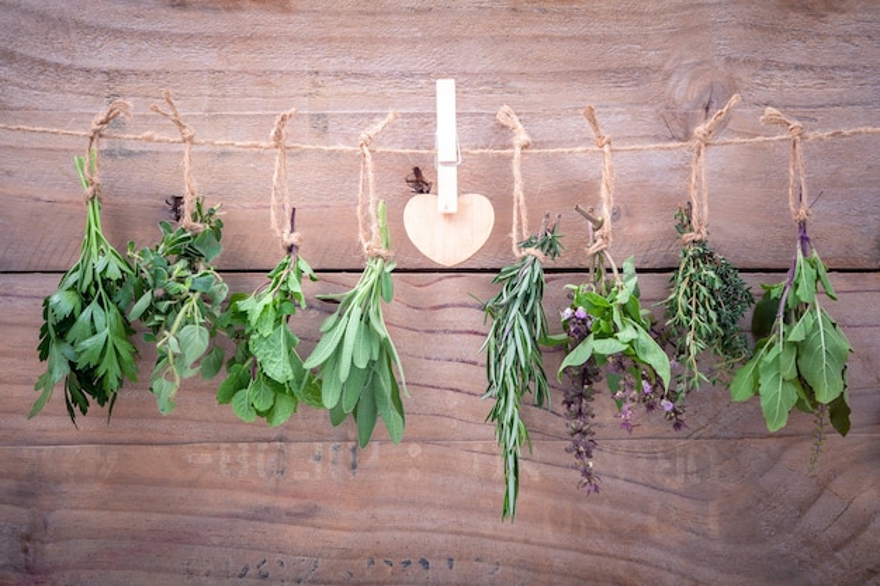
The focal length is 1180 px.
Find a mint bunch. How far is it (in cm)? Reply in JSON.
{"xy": [269, 349], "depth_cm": 62.4}
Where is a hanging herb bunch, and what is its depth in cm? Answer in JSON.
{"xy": [518, 325], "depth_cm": 63.1}
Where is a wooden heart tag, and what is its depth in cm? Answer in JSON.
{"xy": [449, 226], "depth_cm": 64.2}
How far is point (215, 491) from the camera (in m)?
0.701
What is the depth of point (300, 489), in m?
0.699
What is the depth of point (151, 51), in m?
0.691
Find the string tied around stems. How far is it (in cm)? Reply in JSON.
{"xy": [518, 184], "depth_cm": 64.6}
